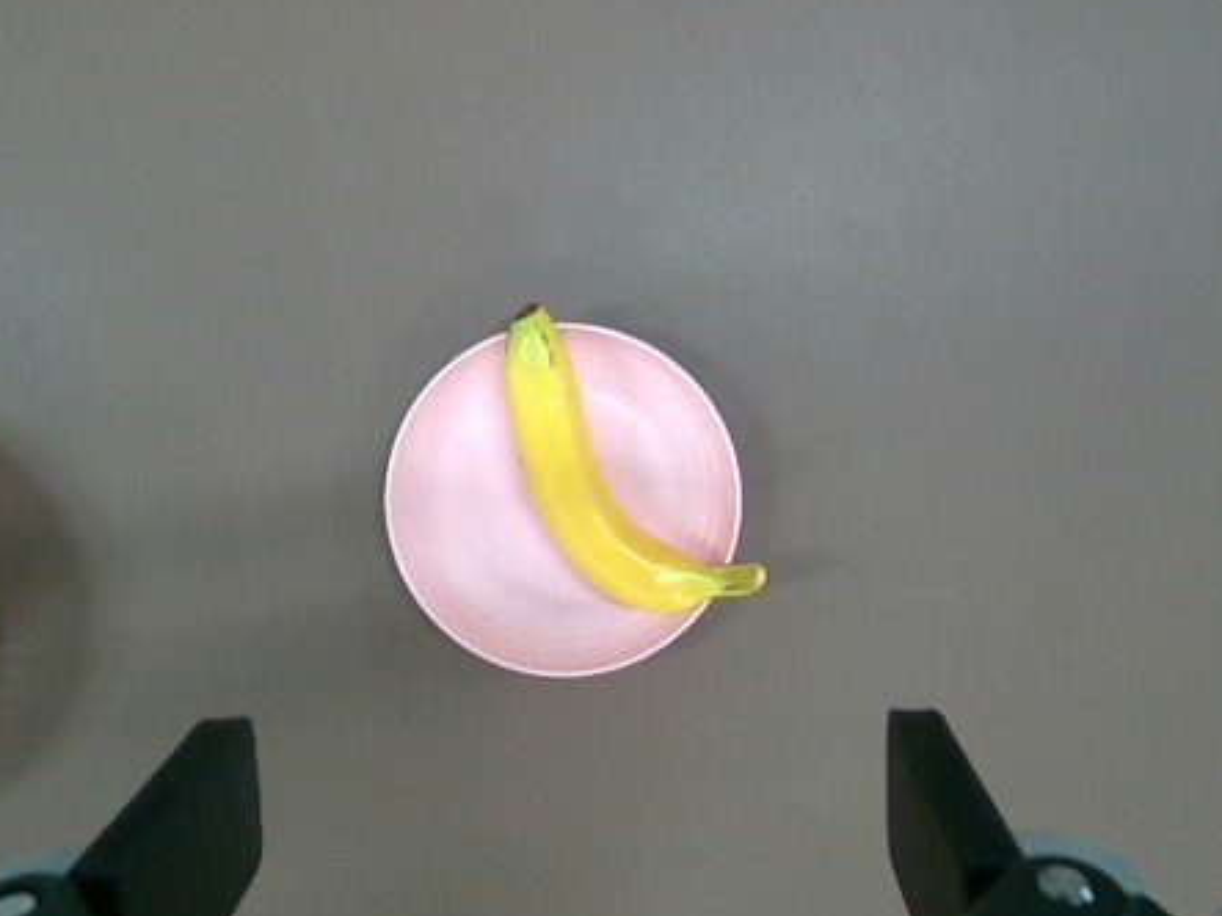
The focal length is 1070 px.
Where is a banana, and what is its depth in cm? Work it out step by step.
Location: (633, 566)
Edge pixels: (504, 372), (698, 602)
Size in pixels = sqrt((698 - 504)^2 + (602 - 372)^2) = 301 px
Actual size: about 16.2 cm
Depth = focal length * actual size / size in pixels = 1070 * 16.2 / 301 = 57.6 cm
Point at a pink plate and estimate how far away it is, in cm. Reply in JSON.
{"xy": [481, 561], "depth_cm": 60.7}
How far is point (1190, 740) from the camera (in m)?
0.619
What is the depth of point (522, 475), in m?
0.606
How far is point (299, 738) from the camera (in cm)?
61.9
